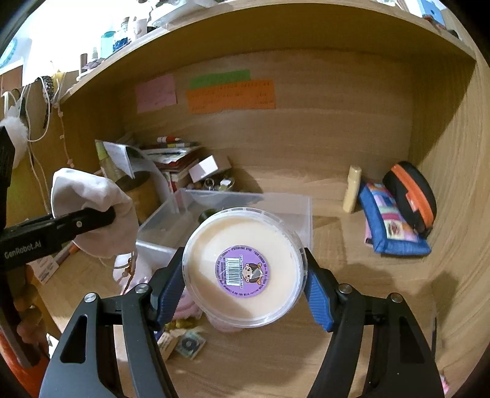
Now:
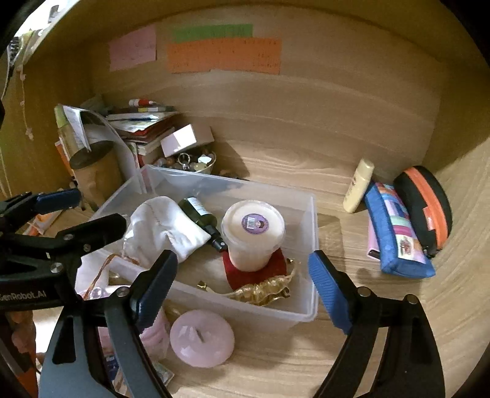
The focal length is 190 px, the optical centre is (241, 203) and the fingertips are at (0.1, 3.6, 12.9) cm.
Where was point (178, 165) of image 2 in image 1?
[205, 188]
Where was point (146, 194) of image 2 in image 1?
[179, 213]
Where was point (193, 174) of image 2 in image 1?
[217, 193]
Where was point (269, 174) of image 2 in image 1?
[278, 190]
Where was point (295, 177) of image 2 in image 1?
[300, 190]
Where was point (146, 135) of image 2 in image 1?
[177, 165]
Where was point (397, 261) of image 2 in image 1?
[387, 241]
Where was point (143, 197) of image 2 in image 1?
[177, 216]
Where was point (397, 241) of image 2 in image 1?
[385, 225]
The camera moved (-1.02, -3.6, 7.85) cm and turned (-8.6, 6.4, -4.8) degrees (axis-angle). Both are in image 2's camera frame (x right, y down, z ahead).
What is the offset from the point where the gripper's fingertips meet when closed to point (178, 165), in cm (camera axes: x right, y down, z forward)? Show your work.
Match in image 1: (205, 188)
Lens distortion: too large to triangulate
Estimated depth ≈ 30.0 cm
Right of the camera ≈ -10.5 cm
Down from the camera ≈ -6.4 cm
From the fingertips = (right, down, depth) - fingertips = (-10.5, -6.4, 30.0) - (0.1, 3.6, 12.9) = (-10.6, -10.0, 17.1) cm
Would the fingertips close on that exact spot? no
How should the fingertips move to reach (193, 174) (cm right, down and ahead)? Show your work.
Match in image 1: (217, 193)
Lens distortion: too large to triangulate
Estimated depth ≈ 25.5 cm
Right of the camera ≈ -6.7 cm
Down from the camera ≈ -4.0 cm
From the fingertips = (right, down, depth) - fingertips = (-6.7, -4.0, 25.5) - (0.1, 3.6, 12.9) = (-6.8, -7.6, 12.6) cm
Would the fingertips close on that exact spot? no
